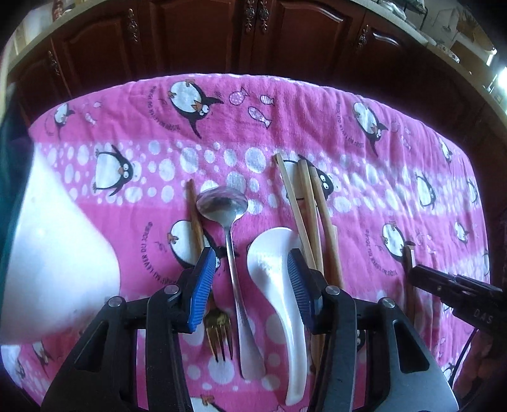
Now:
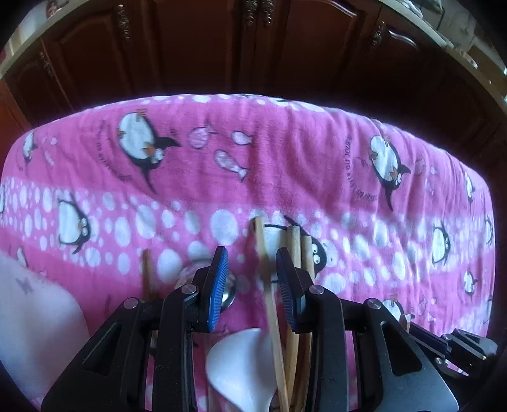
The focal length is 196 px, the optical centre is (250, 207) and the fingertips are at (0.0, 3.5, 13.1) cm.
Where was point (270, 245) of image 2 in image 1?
[290, 174]
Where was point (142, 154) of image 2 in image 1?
[191, 109]
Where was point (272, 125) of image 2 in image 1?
[286, 92]
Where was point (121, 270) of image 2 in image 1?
[164, 199]
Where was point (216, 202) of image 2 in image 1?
[249, 142]
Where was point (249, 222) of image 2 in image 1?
[273, 157]
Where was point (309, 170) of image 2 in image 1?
[313, 122]
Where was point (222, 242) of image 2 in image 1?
[254, 171]
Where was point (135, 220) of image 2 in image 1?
[179, 159]
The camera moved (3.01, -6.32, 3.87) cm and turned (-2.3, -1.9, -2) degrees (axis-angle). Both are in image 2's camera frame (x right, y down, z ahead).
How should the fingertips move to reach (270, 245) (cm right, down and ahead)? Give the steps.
In image 1: (290, 174)
Lens distortion: small
Corrected for the turn = (290, 174) rotated by (2.3, 1.9, 2) degrees = (298, 167)
Shift in y = 167 - 245 = -78 px
Pixels from centre = 167 - 207 = -40 px
Depth = (focal length × move down - pixels from centre × move ahead) / shift = (196 × (-6.32) - (-40) × 3.87) / (-78) = (-1238.72 - (-154.8)) / (-78) = -1083.92 / (-78) = 13.9 cm
Right of the camera = (x - centre x) × depth / focal length = (270 - 250) × 13.9 / 196 = 1.4 cm
Down from the camera = (y - centre y) × depth / focal length = (245 - 207) × 13.9 / 196 = 2.7 cm
From the fingertips = (right, down, depth) - fingertips = (1.4, 2.7, 13.9) - (0.0, 3.5, 13.1) = (1.4, -0.8, 0.8) cm
Would closing now pinch that exact spot? maybe
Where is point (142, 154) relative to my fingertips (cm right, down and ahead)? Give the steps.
In image 1: (191, 109)
Lens distortion: too large to triangulate
Depth by eye ≈ 12.2 cm
Right of the camera ≈ -7.8 cm
Down from the camera ≈ -3.8 cm
From the fingertips = (right, down, depth) - fingertips = (-7.8, -3.8, 12.2) - (0.0, 3.5, 13.1) = (-7.8, -7.3, -0.9) cm
Would closing now pinch that exact spot? no
